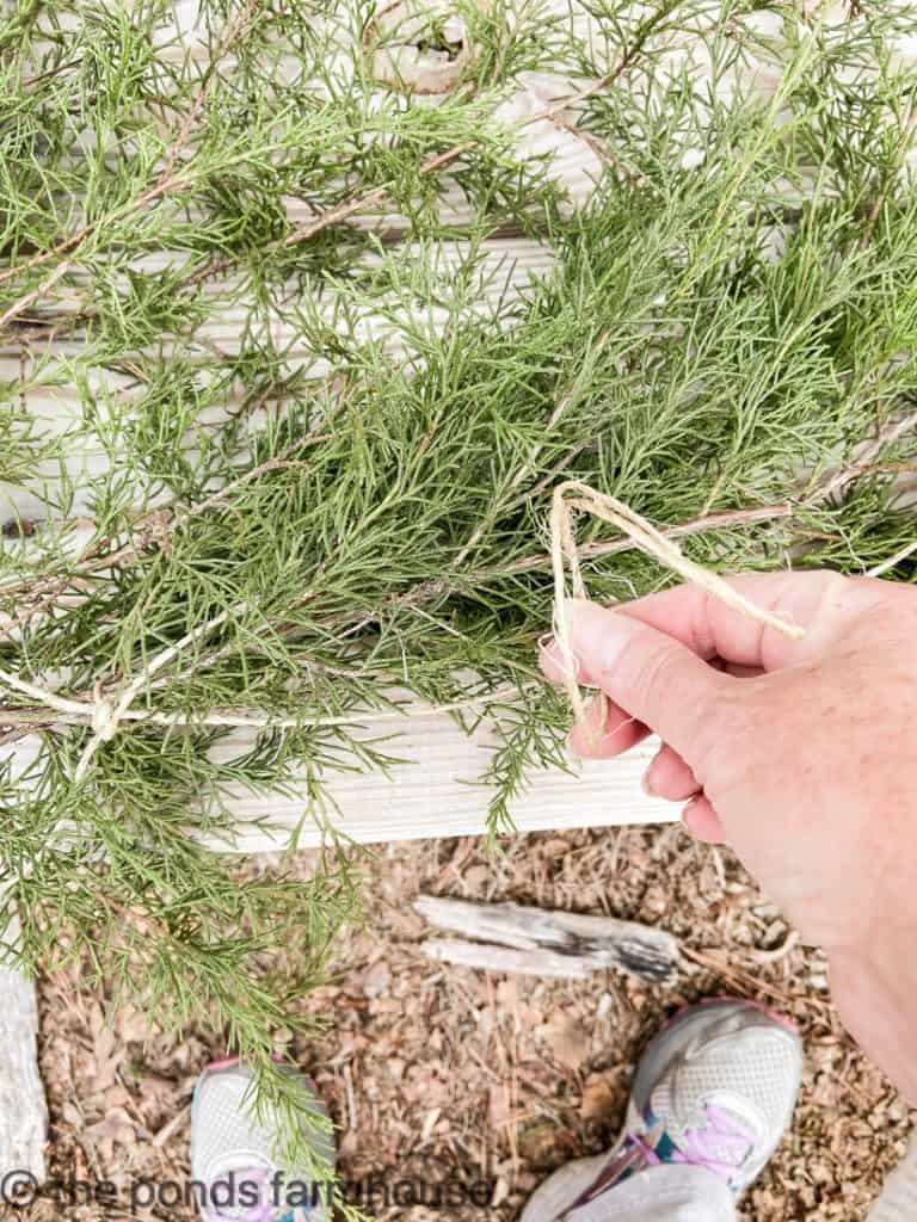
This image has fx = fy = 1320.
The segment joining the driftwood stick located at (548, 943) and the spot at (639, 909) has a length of 69 millimetres.
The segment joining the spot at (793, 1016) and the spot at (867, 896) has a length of 490 millimetres.
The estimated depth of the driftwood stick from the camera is 928 millimetres.
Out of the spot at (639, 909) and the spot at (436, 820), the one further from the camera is the spot at (639, 909).
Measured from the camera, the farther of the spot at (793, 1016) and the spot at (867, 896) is the spot at (793, 1016).
